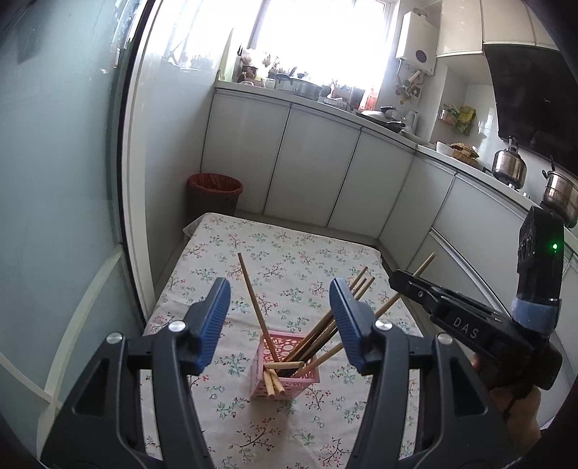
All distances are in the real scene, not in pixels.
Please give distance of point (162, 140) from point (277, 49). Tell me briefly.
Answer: roughly 138 cm
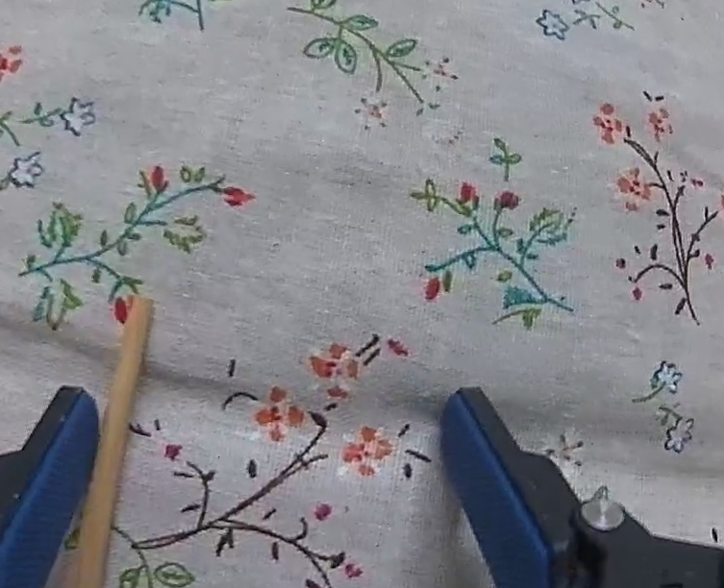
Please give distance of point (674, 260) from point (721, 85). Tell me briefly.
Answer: roughly 6 cm
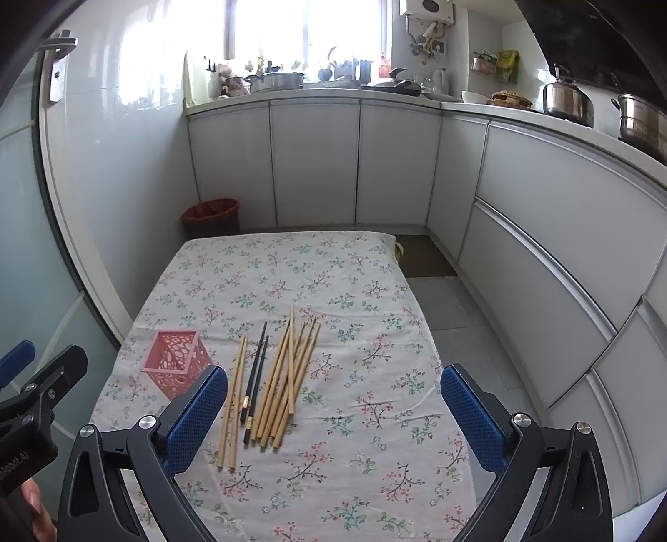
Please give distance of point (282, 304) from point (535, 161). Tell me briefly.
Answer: roughly 79 cm
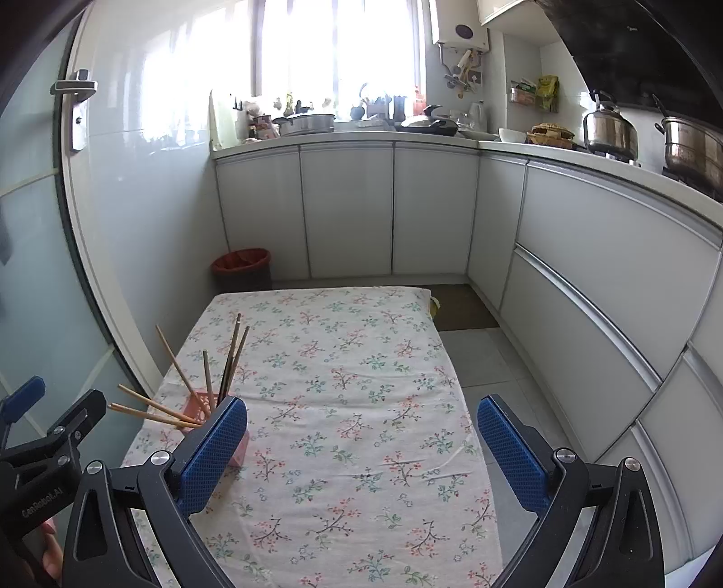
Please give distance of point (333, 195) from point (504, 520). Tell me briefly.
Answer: roughly 131 cm
